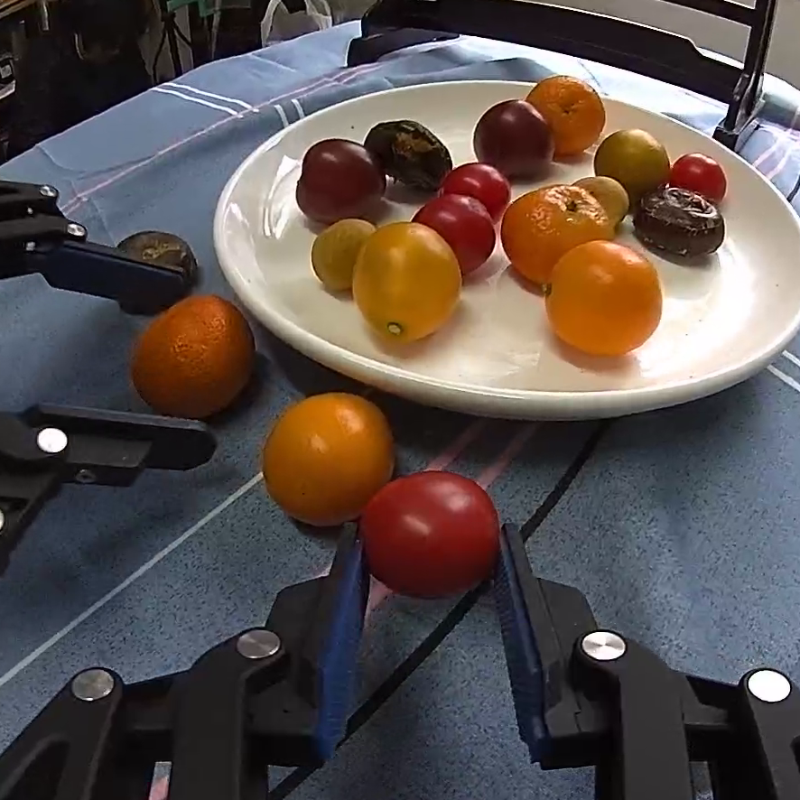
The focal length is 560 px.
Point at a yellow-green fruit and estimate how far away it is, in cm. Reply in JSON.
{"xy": [632, 158], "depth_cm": 23.0}
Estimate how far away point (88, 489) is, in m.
0.157
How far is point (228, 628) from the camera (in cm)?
13.2
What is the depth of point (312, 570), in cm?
14.4
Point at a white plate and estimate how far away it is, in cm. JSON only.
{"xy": [737, 304], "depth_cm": 19.6}
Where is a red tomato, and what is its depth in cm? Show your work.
Pixel: (431, 528)
Edges: (420, 473), (442, 595)
Size in the image = √((442 - 420)² + (595 - 473)²) = 124 px
True size ≈ 2.7 cm
Depth = focal length · true size / size in the image = 560 · 2.7 / 124 = 12.2 cm
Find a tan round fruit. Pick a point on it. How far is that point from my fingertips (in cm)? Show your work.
Where the fingertips would meet: at (437, 552), depth ≈ 12.9 cm
Tan round fruit: at (336, 247), depth ≈ 19.5 cm
Forward = object depth - fingertip depth = 19.5 - 12.9 = 6.6 cm
Right of the fingertips ≈ -3.6 cm
Down from the fingertips ≈ -9.2 cm
Straight-line distance = √(forward² + right² + down²) = √(6.6² + (-3.6)² + (-9.2)²) = 11.9 cm
